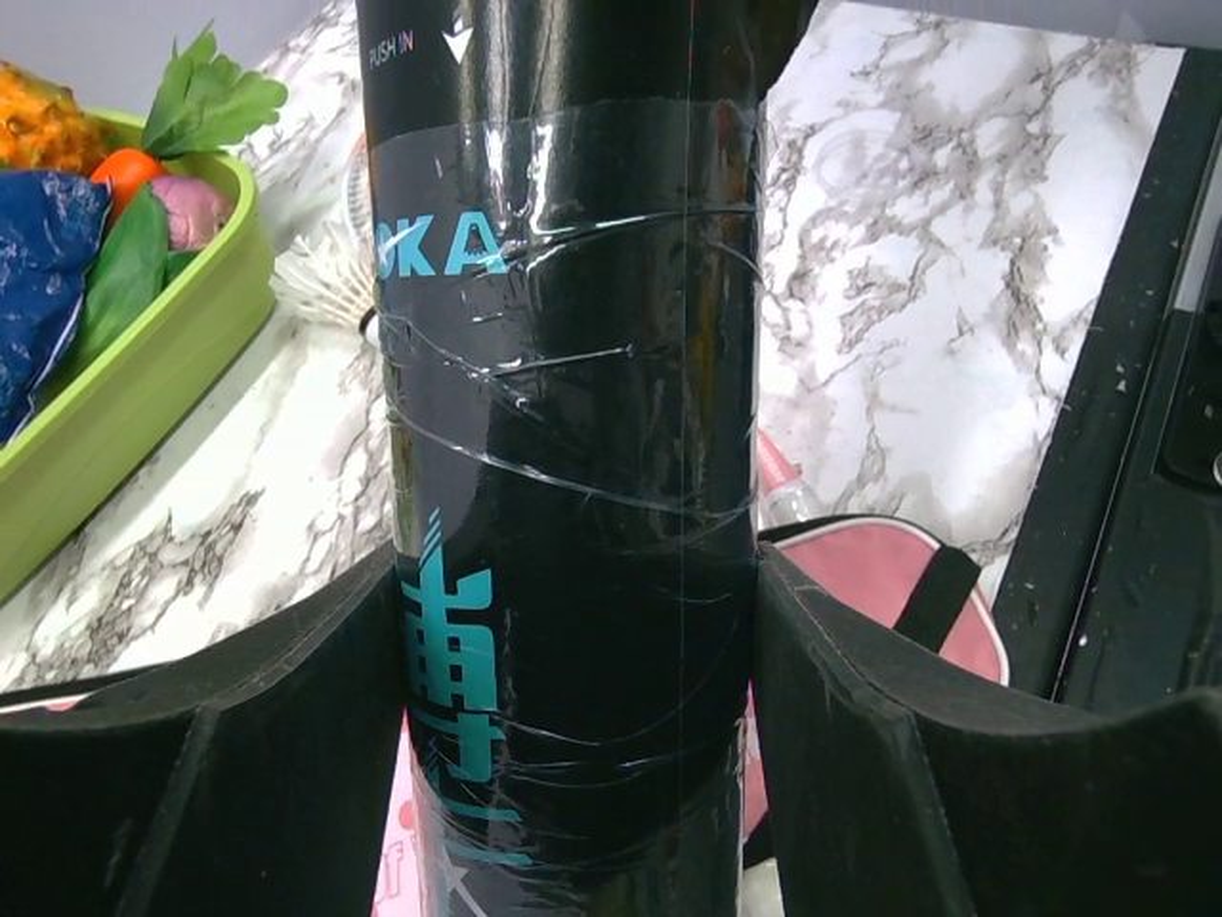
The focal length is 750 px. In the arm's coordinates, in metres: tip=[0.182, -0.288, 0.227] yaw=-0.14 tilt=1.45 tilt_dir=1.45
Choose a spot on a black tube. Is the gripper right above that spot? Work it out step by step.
Black tube: at (566, 144)
Spot straight below the gripper: (584, 561)
Offset right in the picture ≈ 0.013 m, ignoring height (the point only appears left of the landing spot because of the viewpoint)
Offset up in the picture ≈ 0.018 m
Picture right, in the arm's axes = (cos(yaw), sin(yaw)) = (cos(-0.14), sin(-0.14)) = (0.990, -0.140)
Picture up, in the arm's axes = (-sin(yaw), cos(yaw)) = (0.140, 0.990)
Move = offset right * picture right + offset up * picture up = 0.013 * (0.990, -0.140) + 0.018 * (0.140, 0.990) = (0.015, 0.016) m
Goal = tip + move = (0.182, -0.288) + (0.015, 0.016) = (0.197, -0.272) m
Distance to move = sqrt(0.015^2 + 0.016^2) = 0.022 m
Lined up (within 0.02 m)? 0.022 >= 0.02, so no
